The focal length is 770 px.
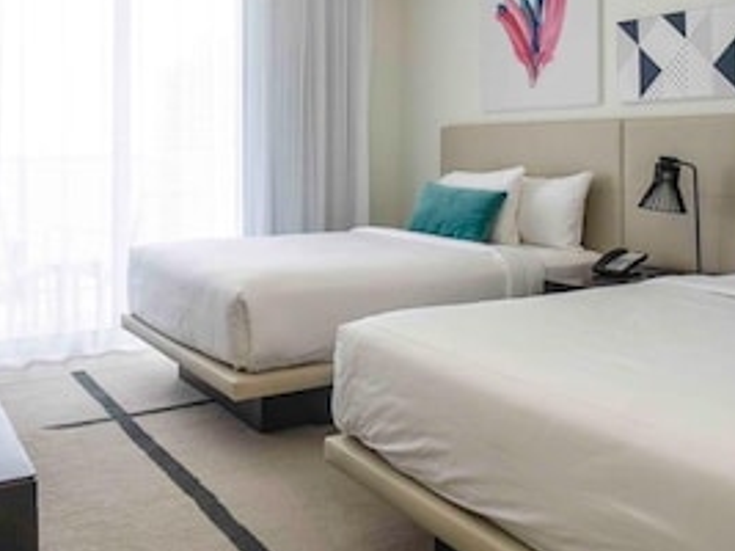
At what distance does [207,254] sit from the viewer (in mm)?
3476

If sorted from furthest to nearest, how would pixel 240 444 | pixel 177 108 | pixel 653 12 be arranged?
pixel 177 108 → pixel 653 12 → pixel 240 444

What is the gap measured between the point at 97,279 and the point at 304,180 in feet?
4.66

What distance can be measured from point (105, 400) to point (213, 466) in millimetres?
958

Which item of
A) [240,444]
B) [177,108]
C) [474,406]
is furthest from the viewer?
[177,108]

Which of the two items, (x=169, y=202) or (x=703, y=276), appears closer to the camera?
(x=703, y=276)

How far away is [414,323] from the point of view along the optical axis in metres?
2.20

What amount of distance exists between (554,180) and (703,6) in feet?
3.67

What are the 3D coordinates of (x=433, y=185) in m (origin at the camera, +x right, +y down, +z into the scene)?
(0.37, -0.54, 4.45)

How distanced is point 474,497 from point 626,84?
2723 millimetres

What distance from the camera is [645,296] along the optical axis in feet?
8.96

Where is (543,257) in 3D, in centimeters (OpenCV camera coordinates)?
(84, -11, 377)

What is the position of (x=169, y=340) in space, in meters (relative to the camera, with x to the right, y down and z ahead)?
(-0.89, 0.27, 3.45)

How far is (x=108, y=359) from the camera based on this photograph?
424 cm

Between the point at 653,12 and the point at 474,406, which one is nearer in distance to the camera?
the point at 474,406

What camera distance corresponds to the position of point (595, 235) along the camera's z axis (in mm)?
4088

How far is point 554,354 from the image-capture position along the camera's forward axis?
76.0 inches

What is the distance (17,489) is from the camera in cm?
93

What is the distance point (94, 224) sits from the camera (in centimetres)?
426

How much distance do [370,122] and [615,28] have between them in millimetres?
1909

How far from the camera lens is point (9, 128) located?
3.93 m

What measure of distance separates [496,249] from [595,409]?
223cm

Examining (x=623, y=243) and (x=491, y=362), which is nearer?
(x=491, y=362)
